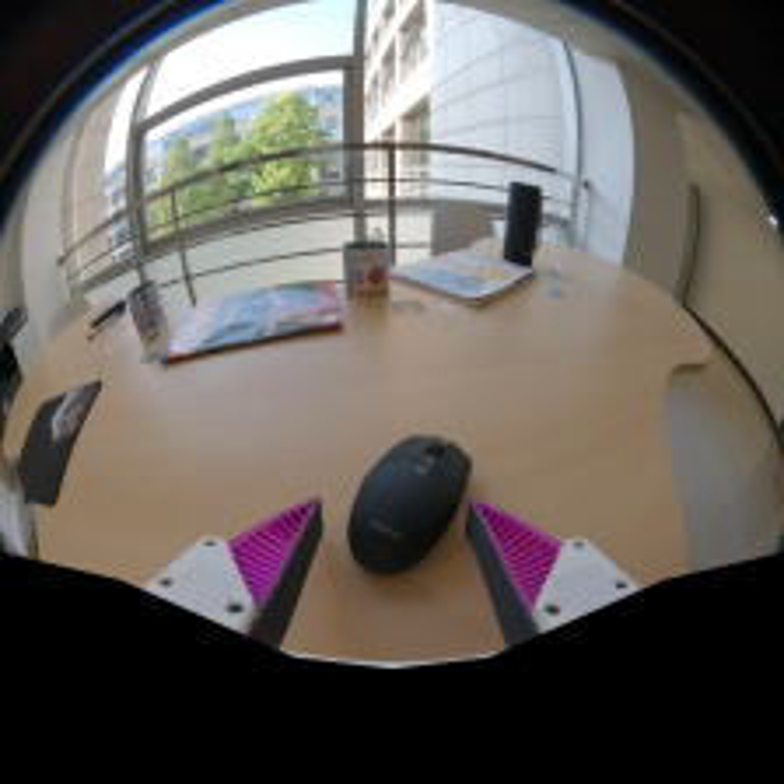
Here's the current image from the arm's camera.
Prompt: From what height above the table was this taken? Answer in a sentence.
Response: The camera is at 0.199 meters.

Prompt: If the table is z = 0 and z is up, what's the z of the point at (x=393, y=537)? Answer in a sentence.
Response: Its height is 0.031 meters.

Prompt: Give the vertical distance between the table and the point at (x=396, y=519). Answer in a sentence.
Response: Its height is 0.036 meters.

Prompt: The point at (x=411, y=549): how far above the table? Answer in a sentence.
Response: It's 0.023 meters up.

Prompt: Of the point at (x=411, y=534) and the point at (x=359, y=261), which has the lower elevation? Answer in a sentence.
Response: The point at (x=411, y=534) is lower.

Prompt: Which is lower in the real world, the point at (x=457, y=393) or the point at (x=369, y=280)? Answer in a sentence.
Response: The point at (x=457, y=393) is lower.

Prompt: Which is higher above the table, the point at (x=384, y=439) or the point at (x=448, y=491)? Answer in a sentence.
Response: The point at (x=448, y=491) is higher.

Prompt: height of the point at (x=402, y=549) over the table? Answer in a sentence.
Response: It's 0.025 meters up.

